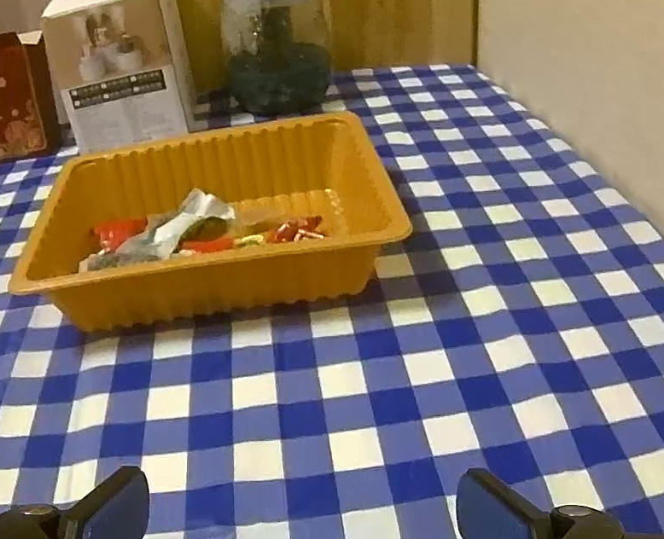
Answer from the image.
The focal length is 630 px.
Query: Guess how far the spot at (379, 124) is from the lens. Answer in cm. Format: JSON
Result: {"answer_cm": 70.4}
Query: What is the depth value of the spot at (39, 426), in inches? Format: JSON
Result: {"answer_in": 14.8}
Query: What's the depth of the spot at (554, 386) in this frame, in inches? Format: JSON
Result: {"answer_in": 14.7}
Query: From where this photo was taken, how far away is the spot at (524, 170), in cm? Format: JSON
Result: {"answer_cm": 60.2}
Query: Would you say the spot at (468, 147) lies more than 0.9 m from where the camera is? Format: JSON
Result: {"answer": false}
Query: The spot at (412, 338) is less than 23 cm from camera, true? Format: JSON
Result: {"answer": false}
